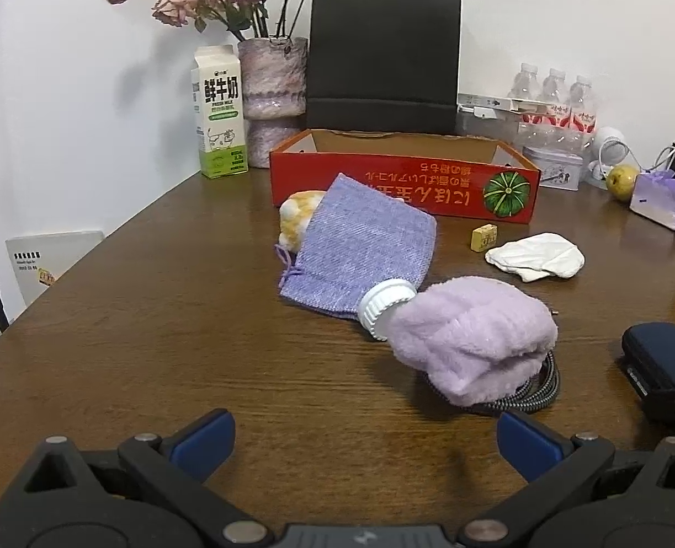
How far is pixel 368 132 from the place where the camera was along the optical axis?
26.42 inches

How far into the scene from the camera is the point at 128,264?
0.383 m

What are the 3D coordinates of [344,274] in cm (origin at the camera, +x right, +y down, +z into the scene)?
(0.5, 0.0, 29.8)

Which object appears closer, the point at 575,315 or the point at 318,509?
the point at 318,509

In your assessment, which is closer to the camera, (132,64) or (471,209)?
(471,209)

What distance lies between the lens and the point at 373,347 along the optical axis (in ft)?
0.851

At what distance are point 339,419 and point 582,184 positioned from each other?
74.5 centimetres

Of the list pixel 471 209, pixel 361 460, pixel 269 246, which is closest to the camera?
pixel 361 460

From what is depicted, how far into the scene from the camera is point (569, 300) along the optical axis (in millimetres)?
307

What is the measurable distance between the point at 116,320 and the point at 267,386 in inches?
5.98

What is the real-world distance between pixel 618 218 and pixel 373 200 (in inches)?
17.40

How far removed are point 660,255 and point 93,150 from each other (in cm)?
112.4

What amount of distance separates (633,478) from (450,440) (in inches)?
4.93

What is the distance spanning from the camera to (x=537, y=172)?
437 millimetres

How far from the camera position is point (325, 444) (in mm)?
190

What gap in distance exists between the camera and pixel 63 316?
0.981 feet

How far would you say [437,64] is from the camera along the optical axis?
606mm

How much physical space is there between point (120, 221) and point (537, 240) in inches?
36.28

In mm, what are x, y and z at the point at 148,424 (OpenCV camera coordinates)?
(-106, 80, 200)

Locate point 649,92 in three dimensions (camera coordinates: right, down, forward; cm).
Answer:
(67.0, -42.5, 64.7)

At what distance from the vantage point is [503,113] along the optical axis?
2.036 feet

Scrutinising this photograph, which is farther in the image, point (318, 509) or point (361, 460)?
point (361, 460)

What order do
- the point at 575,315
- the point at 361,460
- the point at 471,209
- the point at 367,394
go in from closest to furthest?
the point at 361,460
the point at 367,394
the point at 575,315
the point at 471,209
